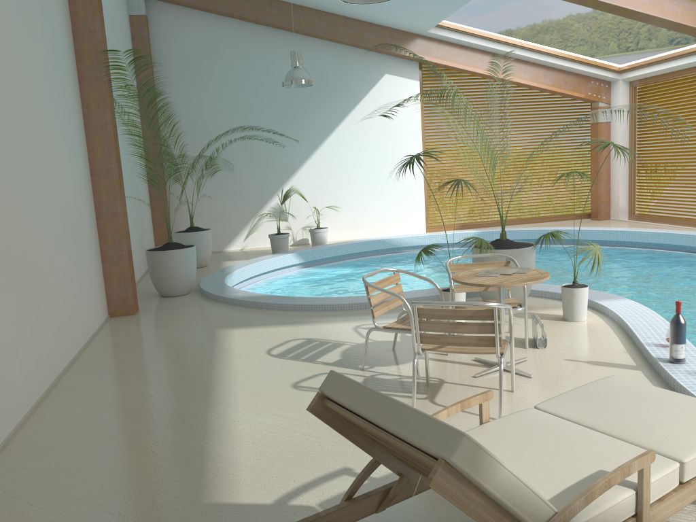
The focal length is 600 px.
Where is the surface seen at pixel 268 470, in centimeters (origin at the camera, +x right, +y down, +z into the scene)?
(-43, 112, 322)

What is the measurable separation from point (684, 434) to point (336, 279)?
25.6 feet

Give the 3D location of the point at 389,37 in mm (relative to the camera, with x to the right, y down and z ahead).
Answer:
(847, -4540, 12218)

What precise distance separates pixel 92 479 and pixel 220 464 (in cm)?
68

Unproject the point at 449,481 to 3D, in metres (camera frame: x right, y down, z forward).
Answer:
(0.27, 0.58, 1.59)

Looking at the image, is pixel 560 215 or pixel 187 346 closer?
pixel 187 346

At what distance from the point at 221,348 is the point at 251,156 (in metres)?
7.44

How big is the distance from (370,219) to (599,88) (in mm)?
5828

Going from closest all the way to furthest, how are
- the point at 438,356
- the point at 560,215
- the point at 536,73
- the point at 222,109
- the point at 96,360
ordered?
1. the point at 438,356
2. the point at 96,360
3. the point at 222,109
4. the point at 536,73
5. the point at 560,215

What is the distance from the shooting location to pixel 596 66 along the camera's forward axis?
501 inches

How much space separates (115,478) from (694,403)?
2.90m

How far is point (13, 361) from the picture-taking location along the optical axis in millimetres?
4054

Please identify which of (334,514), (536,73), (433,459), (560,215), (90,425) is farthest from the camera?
(560,215)

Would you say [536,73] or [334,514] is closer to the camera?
[334,514]

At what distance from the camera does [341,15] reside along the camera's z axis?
39.3 feet

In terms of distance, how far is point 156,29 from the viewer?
38.2ft

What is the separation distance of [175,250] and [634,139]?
404 inches

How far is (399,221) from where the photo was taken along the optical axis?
1314 cm

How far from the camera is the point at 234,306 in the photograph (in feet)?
23.9

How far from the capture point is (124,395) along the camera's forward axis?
4.50m

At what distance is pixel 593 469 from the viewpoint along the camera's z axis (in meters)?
2.17

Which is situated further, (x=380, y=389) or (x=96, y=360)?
(x=96, y=360)

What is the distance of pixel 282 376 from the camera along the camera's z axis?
15.4 feet
